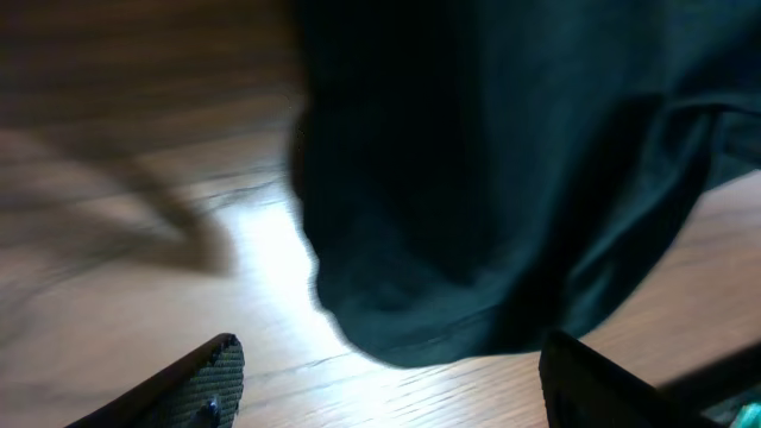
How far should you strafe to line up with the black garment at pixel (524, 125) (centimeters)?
4.1 cm right.
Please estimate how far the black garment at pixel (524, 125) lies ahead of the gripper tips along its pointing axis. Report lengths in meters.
0.040 m.
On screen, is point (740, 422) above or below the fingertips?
Below.
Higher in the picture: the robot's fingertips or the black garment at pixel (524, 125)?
The black garment at pixel (524, 125).
